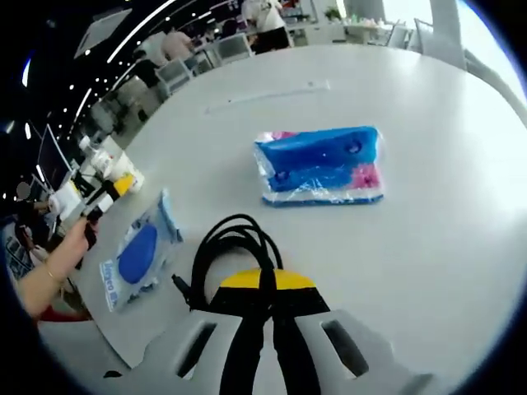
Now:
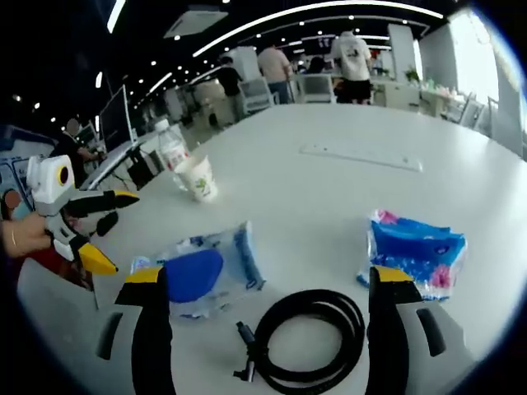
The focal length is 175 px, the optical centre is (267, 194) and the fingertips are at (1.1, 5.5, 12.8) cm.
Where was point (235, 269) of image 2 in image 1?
[163, 231]
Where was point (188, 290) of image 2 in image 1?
[139, 267]
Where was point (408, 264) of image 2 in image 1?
[315, 172]
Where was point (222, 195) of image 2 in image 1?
[149, 178]
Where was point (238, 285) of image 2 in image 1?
[167, 244]
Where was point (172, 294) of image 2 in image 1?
[129, 277]
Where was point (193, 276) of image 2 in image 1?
[139, 254]
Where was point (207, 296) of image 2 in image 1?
[152, 265]
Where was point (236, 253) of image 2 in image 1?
[162, 217]
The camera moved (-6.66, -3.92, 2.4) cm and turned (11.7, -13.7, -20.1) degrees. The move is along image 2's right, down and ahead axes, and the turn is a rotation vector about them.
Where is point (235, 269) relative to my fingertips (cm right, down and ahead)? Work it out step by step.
Same point in image 1: (163, 231)
Lens distortion: too large to triangulate
Depth ≈ 19.3 cm
Right of the camera ≈ -3.7 cm
Down from the camera ≈ 9.0 cm
Offset = (right, down, depth) - fingertips = (-3.7, 9.0, 19.3) - (1.1, 5.5, 12.8) = (-4.8, 3.5, 6.5) cm
Between the fingers? no
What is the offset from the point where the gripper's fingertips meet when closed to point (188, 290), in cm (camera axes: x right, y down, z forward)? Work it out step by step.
Same point in image 1: (139, 267)
Lens distortion: too large to triangulate
Depth ≈ 17.6 cm
Right of the camera ≈ -9.6 cm
Down from the camera ≈ 11.8 cm
Offset = (right, down, depth) - fingertips = (-9.6, 11.8, 17.6) - (1.1, 5.5, 12.8) = (-10.7, 6.3, 4.8) cm
Between the fingers? no
